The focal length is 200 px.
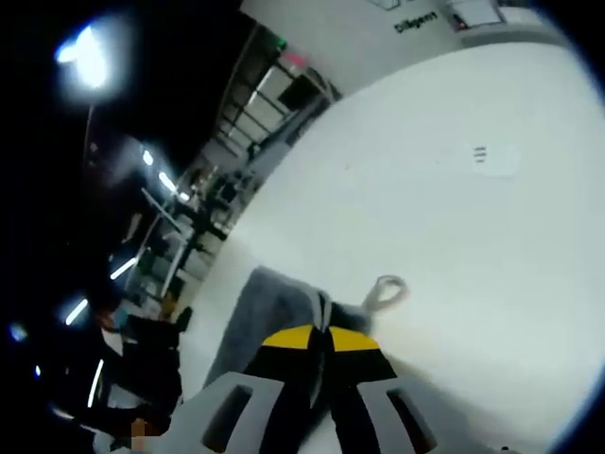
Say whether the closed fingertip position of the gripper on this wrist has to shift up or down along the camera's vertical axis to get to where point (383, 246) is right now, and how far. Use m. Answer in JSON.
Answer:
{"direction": "up", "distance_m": 0.046}

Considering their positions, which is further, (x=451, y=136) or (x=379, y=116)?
(x=379, y=116)

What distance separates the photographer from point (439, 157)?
17.6cm

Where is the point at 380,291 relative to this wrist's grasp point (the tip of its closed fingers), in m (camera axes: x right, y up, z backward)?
(0.039, 0.011, -0.020)

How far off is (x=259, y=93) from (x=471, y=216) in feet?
14.89

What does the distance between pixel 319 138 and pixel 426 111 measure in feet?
1.25

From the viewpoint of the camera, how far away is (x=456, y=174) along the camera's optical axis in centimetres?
14.9

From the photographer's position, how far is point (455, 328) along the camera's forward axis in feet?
0.30

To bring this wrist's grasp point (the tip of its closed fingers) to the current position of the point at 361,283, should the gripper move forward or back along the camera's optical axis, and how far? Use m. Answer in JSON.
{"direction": "forward", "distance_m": 0.039}

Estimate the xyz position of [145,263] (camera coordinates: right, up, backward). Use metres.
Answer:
(-4.024, -0.642, -3.379)

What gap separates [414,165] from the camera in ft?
0.66

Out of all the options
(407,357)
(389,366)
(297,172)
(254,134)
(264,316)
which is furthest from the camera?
(254,134)

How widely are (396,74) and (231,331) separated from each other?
0.84 meters

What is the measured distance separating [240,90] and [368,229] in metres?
4.78

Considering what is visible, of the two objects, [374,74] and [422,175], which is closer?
[422,175]

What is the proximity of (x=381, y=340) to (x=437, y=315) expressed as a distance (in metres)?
0.04

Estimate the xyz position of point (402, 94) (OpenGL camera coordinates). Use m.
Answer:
(0.201, 0.332, -0.348)

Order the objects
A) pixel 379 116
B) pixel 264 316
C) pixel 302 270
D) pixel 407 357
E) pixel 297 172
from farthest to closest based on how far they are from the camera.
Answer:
1. pixel 297 172
2. pixel 379 116
3. pixel 302 270
4. pixel 264 316
5. pixel 407 357

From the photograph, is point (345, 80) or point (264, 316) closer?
point (264, 316)

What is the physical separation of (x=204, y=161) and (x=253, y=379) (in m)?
6.07

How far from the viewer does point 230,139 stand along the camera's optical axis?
493.6cm

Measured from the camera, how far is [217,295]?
42.3 centimetres

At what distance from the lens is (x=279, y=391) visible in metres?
0.05

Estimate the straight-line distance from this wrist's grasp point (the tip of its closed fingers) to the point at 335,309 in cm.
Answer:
4.4

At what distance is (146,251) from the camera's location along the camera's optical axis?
11.101 ft

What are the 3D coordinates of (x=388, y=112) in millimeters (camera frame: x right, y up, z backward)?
(149, 258, -338)

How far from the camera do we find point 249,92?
10.848 ft
